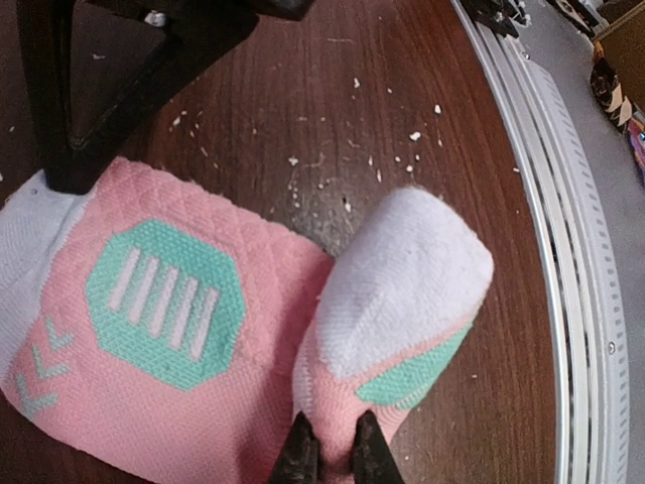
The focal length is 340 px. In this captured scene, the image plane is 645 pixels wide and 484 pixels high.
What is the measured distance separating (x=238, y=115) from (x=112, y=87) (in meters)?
0.057

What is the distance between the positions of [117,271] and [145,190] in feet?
0.092

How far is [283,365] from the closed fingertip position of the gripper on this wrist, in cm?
2.5

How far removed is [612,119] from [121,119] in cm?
54.7

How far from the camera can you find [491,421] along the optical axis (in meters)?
0.139

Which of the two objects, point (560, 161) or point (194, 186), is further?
point (560, 161)

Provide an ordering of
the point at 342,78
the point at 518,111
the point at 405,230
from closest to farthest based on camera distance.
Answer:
the point at 405,230 → the point at 342,78 → the point at 518,111

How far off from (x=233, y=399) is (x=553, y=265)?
0.200 meters

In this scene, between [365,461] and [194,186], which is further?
[194,186]

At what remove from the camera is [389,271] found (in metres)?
0.087

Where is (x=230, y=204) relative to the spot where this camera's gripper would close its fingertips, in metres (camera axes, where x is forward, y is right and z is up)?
(0.015, -0.034, 0.069)

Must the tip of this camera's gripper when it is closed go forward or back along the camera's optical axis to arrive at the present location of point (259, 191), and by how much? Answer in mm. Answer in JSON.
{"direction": "forward", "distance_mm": 30}

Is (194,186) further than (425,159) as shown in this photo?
No

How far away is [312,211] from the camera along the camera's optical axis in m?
0.130

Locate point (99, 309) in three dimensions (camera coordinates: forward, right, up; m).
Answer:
(0.086, -0.070, -0.017)

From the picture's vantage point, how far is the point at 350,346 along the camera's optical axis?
0.083 meters

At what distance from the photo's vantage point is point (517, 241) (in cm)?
17.7

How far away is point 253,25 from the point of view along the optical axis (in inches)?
2.83

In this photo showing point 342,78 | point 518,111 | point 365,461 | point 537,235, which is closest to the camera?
point 365,461

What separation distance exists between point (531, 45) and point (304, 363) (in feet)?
1.329

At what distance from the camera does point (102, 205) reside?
93 mm

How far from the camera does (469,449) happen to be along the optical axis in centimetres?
13.0

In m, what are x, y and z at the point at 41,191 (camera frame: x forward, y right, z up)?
(0.084, -0.097, 0.021)

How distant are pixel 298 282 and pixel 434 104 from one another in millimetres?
137

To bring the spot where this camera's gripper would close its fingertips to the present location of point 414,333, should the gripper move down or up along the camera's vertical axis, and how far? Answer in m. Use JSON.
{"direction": "up", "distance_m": 0.032}

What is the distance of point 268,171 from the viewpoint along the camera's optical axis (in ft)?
0.417

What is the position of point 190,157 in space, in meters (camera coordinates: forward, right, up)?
(0.116, -0.052, 0.035)
